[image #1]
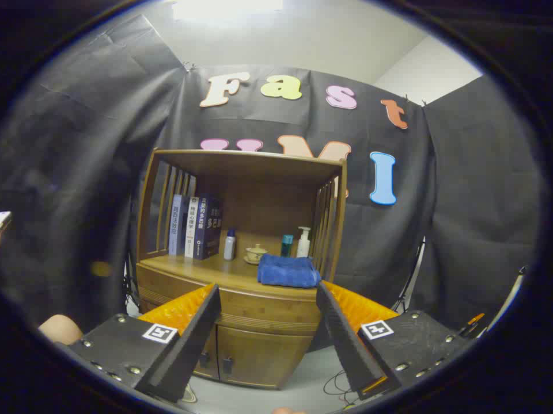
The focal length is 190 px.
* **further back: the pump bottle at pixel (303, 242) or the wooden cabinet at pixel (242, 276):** The pump bottle.
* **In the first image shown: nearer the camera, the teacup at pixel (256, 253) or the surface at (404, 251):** The teacup at pixel (256, 253).
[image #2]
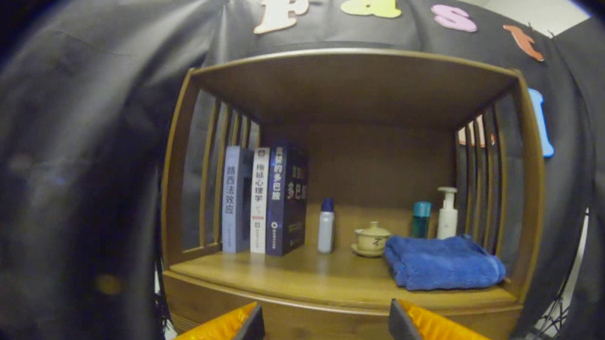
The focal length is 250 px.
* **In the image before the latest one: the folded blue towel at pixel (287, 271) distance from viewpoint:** 19.7 in.
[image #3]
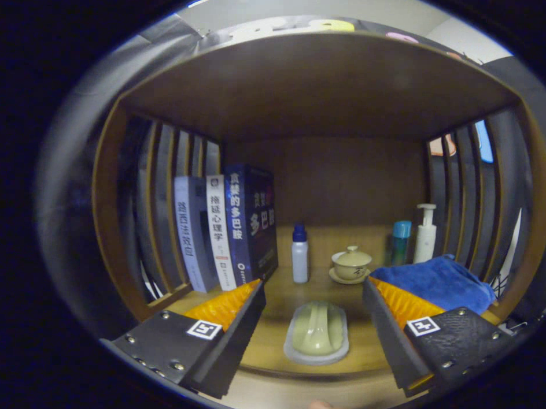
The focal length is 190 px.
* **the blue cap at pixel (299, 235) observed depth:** 14.1 in.
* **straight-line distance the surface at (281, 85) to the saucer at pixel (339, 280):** 15.5 in.
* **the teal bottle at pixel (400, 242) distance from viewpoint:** 12.2 in.
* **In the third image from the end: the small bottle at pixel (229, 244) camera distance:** 28.2 in.
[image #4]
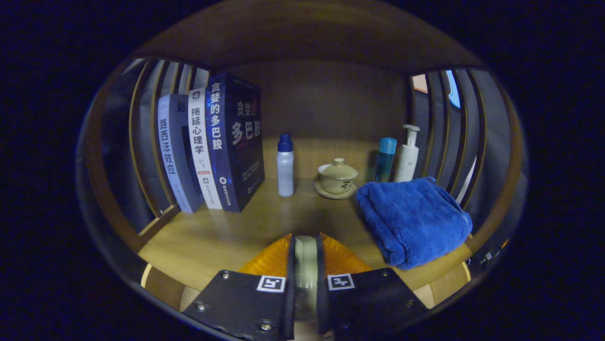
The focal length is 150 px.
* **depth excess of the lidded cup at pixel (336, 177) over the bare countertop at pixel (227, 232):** 2.9 in.
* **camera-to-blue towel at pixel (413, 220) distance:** 6.0 in.
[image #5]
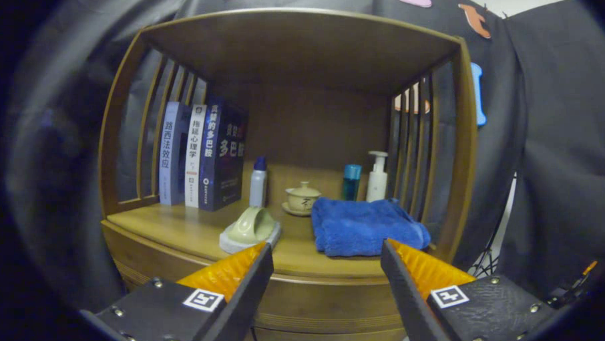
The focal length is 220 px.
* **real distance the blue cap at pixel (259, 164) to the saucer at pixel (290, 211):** 5.6 in.
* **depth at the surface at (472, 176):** 8.4 in.
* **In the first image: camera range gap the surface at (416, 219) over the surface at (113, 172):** 11.1 in.
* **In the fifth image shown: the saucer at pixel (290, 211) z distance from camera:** 18.8 in.
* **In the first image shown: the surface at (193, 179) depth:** 31.9 in.
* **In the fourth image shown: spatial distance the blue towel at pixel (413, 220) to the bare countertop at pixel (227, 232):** 10.3 in.
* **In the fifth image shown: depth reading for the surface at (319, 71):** 17.8 in.
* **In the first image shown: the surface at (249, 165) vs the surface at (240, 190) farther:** The surface at (240, 190).
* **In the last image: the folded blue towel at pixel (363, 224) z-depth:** 11.5 in.
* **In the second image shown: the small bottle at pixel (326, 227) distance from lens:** 22.2 in.
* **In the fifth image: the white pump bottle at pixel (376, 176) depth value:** 19.0 in.
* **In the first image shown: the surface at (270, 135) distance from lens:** 37.2 in.
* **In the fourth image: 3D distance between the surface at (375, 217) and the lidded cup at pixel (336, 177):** 4.3 in.
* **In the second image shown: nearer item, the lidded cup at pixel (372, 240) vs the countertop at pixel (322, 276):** The countertop.
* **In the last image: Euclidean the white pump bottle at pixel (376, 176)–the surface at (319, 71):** 12.1 in.
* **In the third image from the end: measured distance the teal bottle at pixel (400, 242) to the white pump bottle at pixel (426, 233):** 2.6 in.
